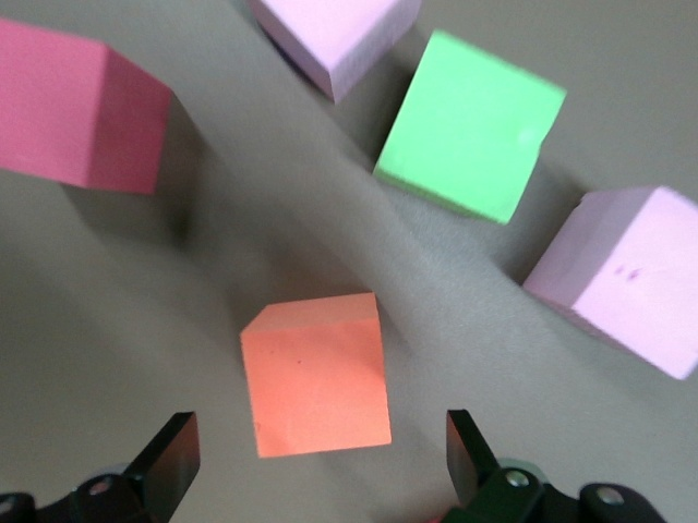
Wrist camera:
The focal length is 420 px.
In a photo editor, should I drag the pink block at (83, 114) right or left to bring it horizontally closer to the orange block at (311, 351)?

right

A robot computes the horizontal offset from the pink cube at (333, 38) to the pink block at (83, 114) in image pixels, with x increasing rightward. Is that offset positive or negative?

negative

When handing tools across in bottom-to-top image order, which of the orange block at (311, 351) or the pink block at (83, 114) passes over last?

the pink block

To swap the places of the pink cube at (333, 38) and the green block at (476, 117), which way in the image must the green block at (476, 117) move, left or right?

left

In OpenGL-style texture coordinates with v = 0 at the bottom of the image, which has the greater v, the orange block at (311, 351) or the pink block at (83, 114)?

the pink block

